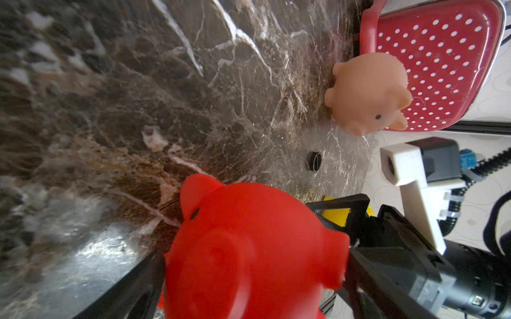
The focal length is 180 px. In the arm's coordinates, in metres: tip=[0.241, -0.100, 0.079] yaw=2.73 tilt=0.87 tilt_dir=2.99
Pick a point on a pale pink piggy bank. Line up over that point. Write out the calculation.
Pale pink piggy bank: pixel (368, 95)
Where the gripper would land: (253, 260)
Error right in the picture ≈ 0.246 m
Error up in the picture ≈ 0.088 m
Picture right, in the arm's axes = (cos(yaw), sin(yaw)) = (cos(2.73), sin(2.73)) = (-0.916, 0.400)
Picture up, in the arm's axes = (-sin(yaw), cos(yaw)) = (-0.400, -0.916)
Move = error right × picture right + error up × picture up = 0.246 × (-0.916, 0.400) + 0.088 × (-0.400, -0.916) = (-0.261, 0.018) m
Target = tip + move = (0.241, -0.100) + (-0.261, 0.018) = (-0.020, -0.082) m
Length of the move = √((-0.261)² + 0.018²) = 0.262 m
Already lined up (within 0.02 m)? 0.262 ≥ 0.02, so no
